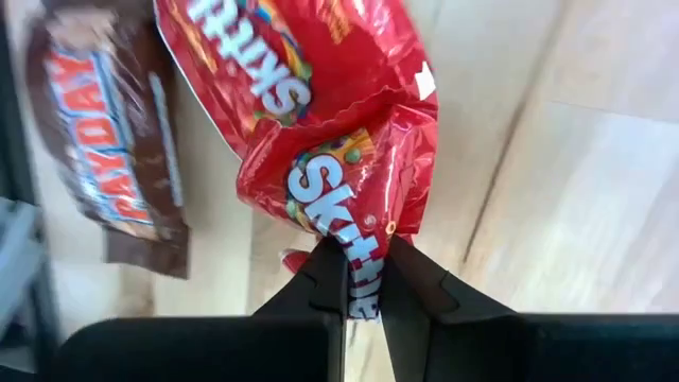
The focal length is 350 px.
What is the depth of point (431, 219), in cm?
12.3
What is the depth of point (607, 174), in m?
0.109
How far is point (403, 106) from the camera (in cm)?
8.8
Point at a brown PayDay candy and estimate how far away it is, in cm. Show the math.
Location: (106, 149)
Endpoints: (46, 145), (172, 133)
Span in pixels = sqrt((172 - 46)^2 + (145 - 133)^2) = 127 px
True span: about 4.0 cm
Distance = focal length * true span / span in pixels = 350 * 4.0 / 127 = 11.0 cm
